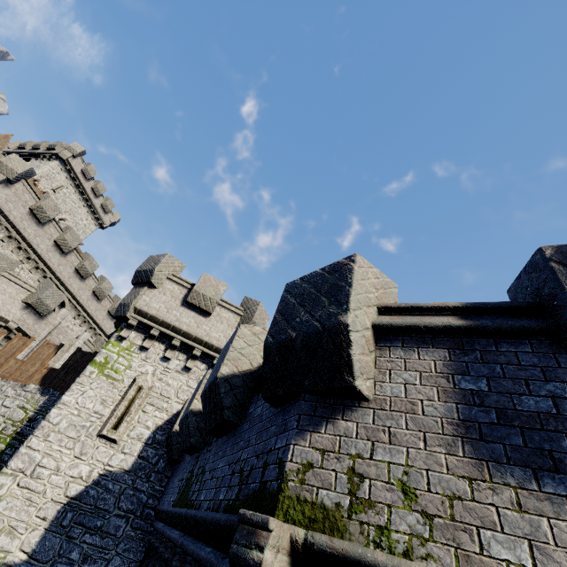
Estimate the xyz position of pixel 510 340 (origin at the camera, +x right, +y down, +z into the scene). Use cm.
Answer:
(233, 59, 291)

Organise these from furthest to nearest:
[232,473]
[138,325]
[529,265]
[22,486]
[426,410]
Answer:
1. [138,325]
2. [22,486]
3. [232,473]
4. [529,265]
5. [426,410]

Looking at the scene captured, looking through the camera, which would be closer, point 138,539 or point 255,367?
point 255,367

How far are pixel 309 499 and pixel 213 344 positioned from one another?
36.2 feet

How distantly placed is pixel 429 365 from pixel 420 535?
4.71 ft

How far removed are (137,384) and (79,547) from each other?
4.70m

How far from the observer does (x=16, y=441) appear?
11.0m

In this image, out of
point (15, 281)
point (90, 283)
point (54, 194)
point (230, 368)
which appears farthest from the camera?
point (54, 194)

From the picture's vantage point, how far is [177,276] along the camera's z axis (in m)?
14.2

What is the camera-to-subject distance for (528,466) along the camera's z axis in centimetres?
217

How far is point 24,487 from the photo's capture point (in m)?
8.45

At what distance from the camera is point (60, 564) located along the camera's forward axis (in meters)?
7.94

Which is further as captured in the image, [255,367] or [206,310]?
[206,310]

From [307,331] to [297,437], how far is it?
3.69 ft

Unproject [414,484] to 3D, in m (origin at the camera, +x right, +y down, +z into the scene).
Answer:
(1.06, 1.63, 2.30)

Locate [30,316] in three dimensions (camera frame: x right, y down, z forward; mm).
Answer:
(-16896, 2219, 18938)

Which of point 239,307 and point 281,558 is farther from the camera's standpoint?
point 239,307

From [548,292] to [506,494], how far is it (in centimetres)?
202

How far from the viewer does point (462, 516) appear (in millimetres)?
2086

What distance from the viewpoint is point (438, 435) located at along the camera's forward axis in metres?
2.50

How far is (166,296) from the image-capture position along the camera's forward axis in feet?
43.6

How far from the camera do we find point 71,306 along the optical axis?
26.4m

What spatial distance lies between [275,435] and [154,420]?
9571mm
